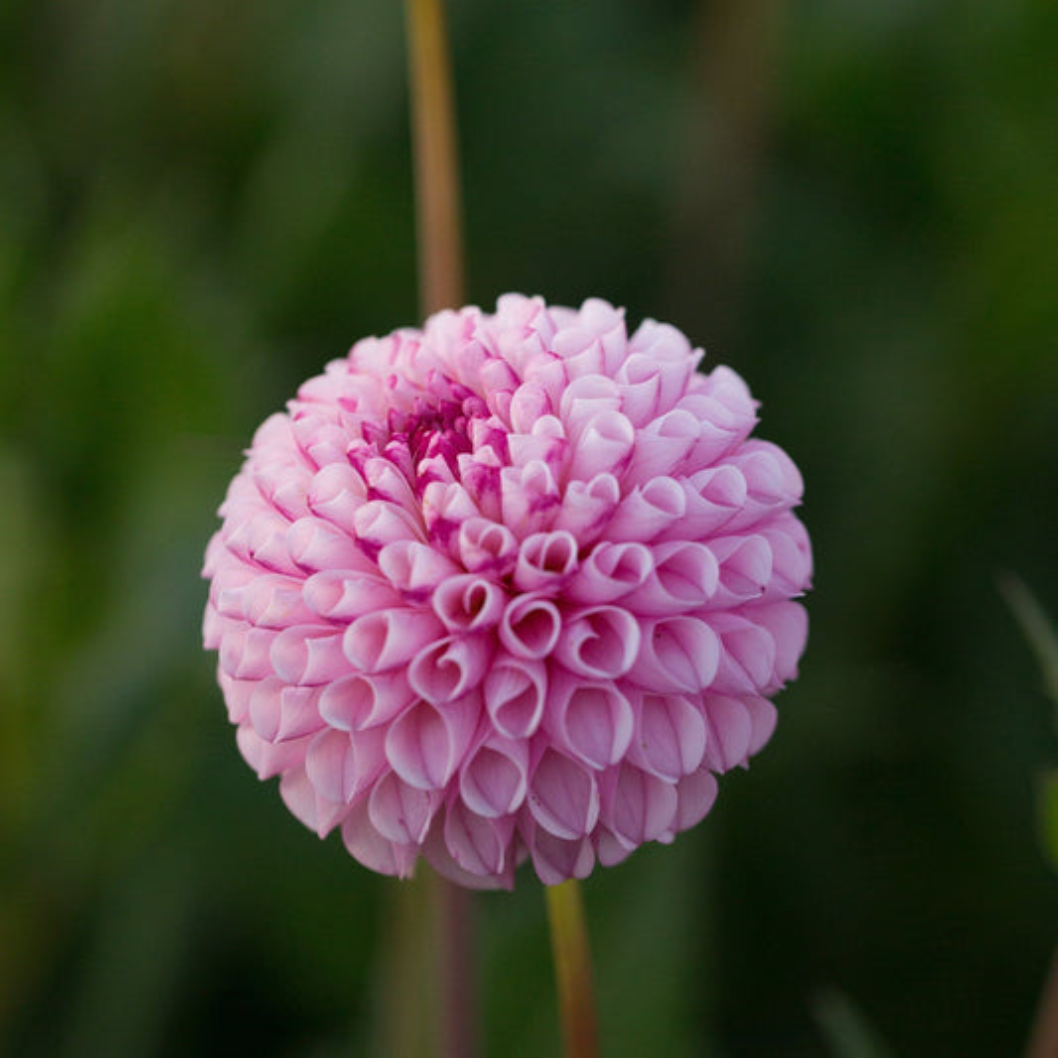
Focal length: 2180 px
From the image, the width of the pompon flower shape located at column 509, row 592 is estimated at 2 inches.
